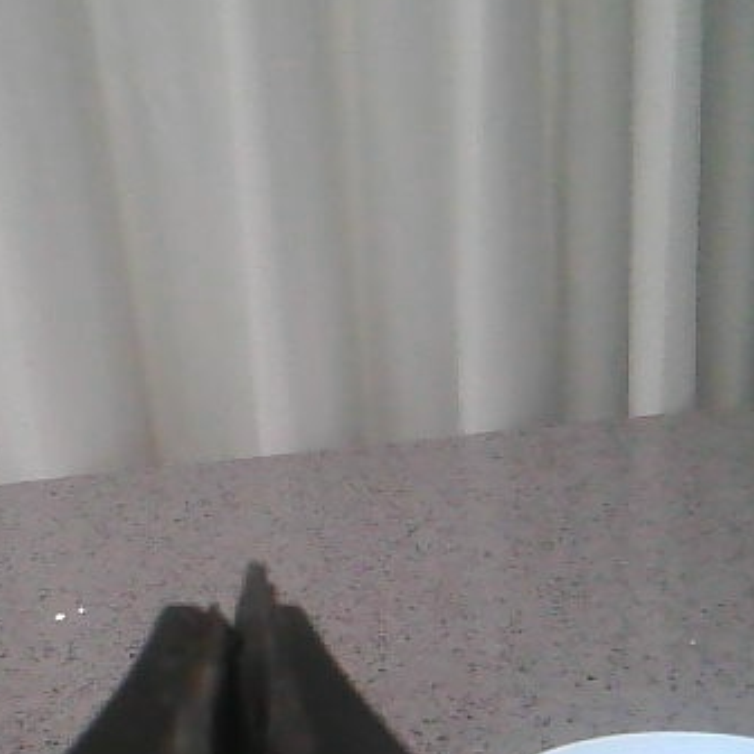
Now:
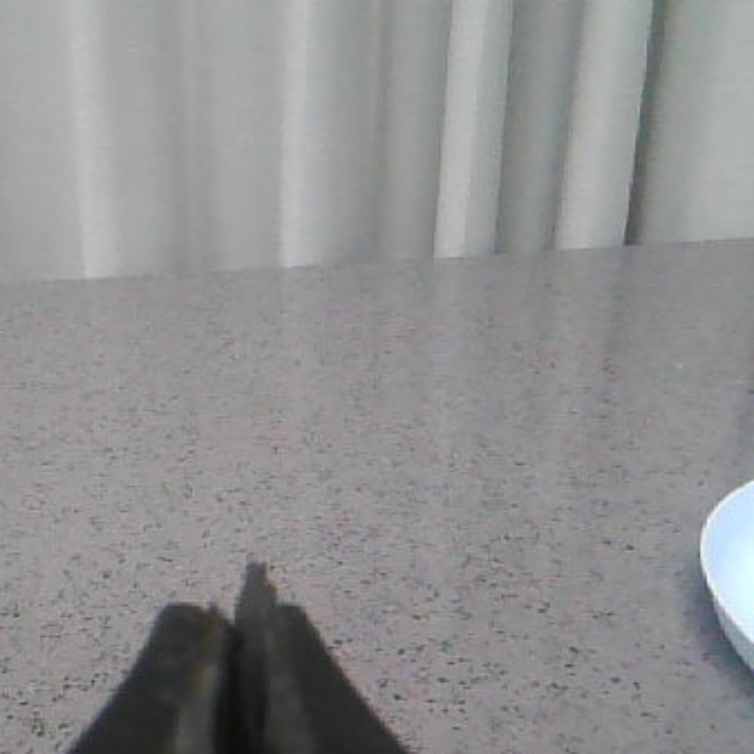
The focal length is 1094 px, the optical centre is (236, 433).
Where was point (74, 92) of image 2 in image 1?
[246, 279]
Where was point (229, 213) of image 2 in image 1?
[405, 382]
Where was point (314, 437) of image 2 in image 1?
[515, 646]
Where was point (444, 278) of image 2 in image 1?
[641, 440]
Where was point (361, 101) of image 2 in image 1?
[538, 263]
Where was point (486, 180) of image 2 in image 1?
[680, 332]
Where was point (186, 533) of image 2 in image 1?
out of view
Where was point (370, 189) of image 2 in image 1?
[552, 348]
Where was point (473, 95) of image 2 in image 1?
[659, 249]
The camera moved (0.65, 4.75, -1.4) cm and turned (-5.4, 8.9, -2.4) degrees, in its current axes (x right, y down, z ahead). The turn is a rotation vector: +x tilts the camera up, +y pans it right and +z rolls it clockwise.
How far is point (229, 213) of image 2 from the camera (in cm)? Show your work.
Same point in image 1: (405, 382)
Lens distortion: small
Without the rotation = (405, 382) rotated by (5.4, -8.9, 2.4) degrees = (239, 283)
Disparity in y = 283 - 213 = 70 px
Pixels from centre = 283 - 433 = -150 px
Depth = (focal length × move down - pixels from centre × move ahead) / disparity = (1094 × 4.75 - (-150) × (-1.4)) / 70 = (5196.5 - 210) / 70 = 4986.5 / 70 = 71.2 cm
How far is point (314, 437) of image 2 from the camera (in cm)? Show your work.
Same point in image 1: (515, 646)
Lens distortion: small
Without the rotation = (515, 646) rotated by (5.4, -8.9, 2.4) degrees = (330, 544)
Disparity in y = 544 - 437 = 107 px
Pixels from centre = 544 - 433 = 111 px
Depth = (focal length × move down - pixels from centre × move ahead) / disparity = (1094 × 4.75 - 111 × (-1.4)) / 107 = (5196.5 - (-155.4)) / 107 = 5351.9 / 107 = 50.0 cm
